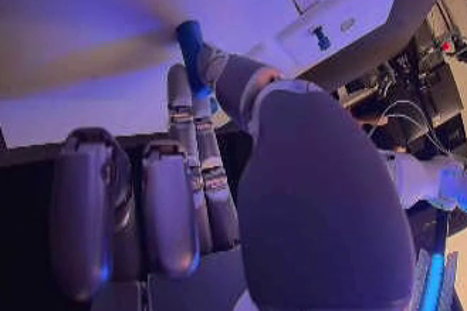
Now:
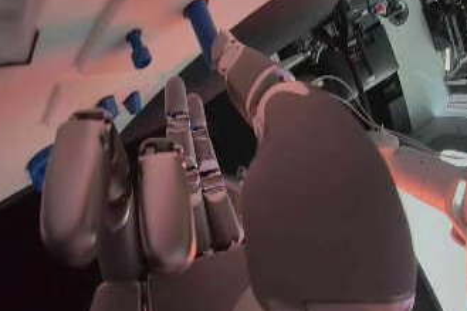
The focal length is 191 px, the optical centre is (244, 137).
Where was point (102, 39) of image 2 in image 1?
[304, 23]
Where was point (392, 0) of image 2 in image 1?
[457, 38]
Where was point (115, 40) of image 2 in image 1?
[306, 27]
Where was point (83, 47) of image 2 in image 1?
[289, 23]
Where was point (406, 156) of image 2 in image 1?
out of view
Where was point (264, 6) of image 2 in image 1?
[368, 33]
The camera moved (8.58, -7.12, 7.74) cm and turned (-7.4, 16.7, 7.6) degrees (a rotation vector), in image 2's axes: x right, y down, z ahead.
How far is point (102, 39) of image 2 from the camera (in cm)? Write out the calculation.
In image 1: (304, 23)
Lens distortion: too large to triangulate
Depth by eye ≈ 9.6 cm
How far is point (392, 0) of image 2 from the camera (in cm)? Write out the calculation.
In image 1: (457, 38)
Lens distortion: too large to triangulate
Depth by eye ≈ 99.8 cm
